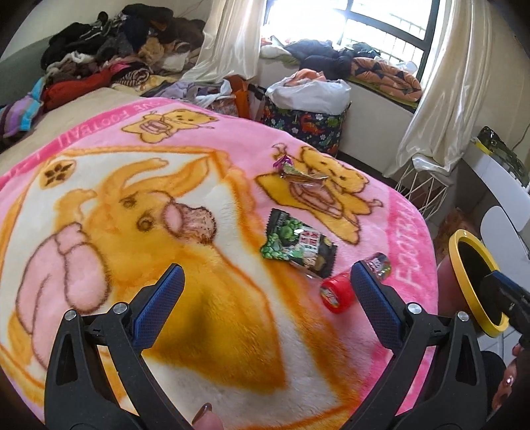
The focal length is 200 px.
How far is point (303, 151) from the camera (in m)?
0.367
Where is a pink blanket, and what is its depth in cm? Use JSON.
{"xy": [157, 182], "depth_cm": 24.4}
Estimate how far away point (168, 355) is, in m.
0.108
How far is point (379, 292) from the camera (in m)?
0.078
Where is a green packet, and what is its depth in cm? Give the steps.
Pixel: (295, 242)
Endpoints: (265, 231), (335, 255)
Apparent size = √((335 - 265)² + (255 - 231)²) = 74 px
Actual size ≈ 7.4 cm
Distance from the camera = focal length · actual size / apparent size = 200 · 7.4 / 74 = 20.0 cm
